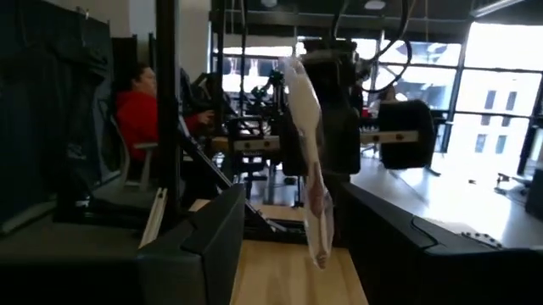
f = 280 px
Input: From where this photo was taken, how far away is point <280, 225>?
Output: Around 0.62 m
Input: How far from the camera would you say point <208, 26> is?
Output: Around 3.41 m
Input: From where this photo was taken, how far away is point <513, 235>?
Output: Around 2.27 m
Input: Can you tell if point <49, 22> is more than 6 m away from the camera? Yes or no?
Output: No
